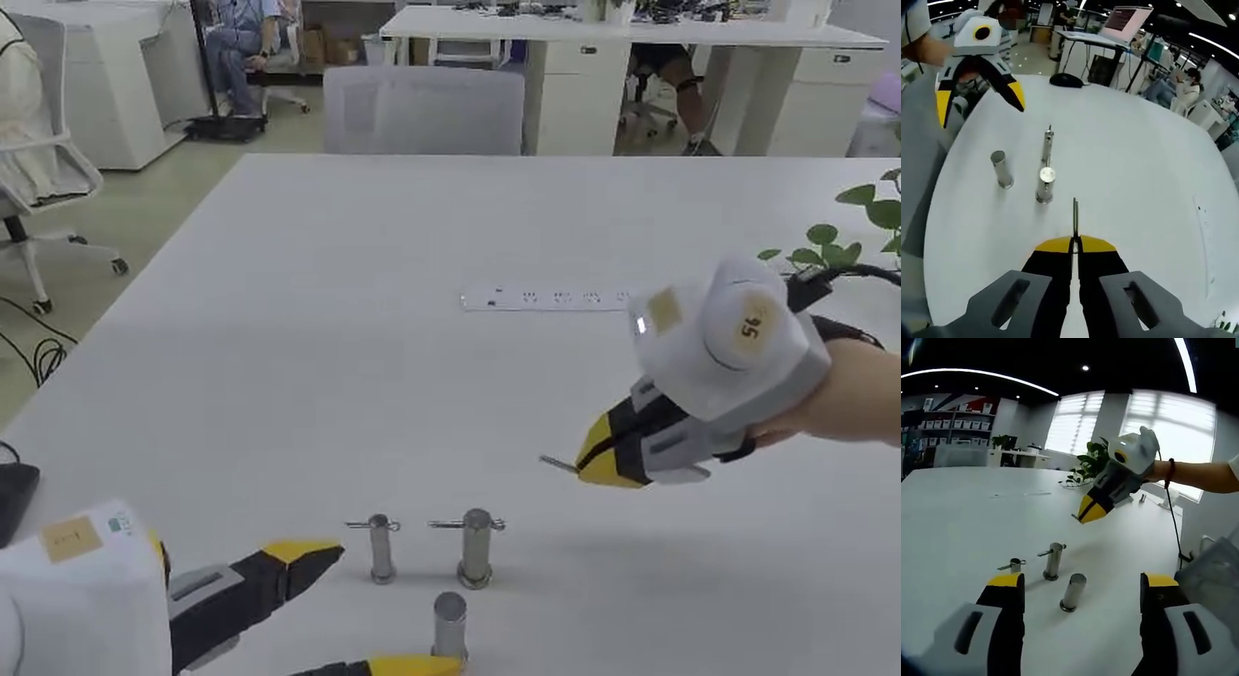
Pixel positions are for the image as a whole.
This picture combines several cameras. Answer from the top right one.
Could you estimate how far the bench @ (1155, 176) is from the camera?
I'd say 0.294 m.
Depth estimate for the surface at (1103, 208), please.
Roughly 0.229 m.
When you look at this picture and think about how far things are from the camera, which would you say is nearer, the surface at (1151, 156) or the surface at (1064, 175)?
The nearer one is the surface at (1064, 175).
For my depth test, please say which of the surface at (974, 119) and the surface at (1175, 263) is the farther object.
The surface at (974, 119), by depth.
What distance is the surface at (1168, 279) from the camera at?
It's about 0.169 m away.
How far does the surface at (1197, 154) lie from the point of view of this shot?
I'd say 0.416 m.
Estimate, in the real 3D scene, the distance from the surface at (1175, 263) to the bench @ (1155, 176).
Straight line: 0.197 m.
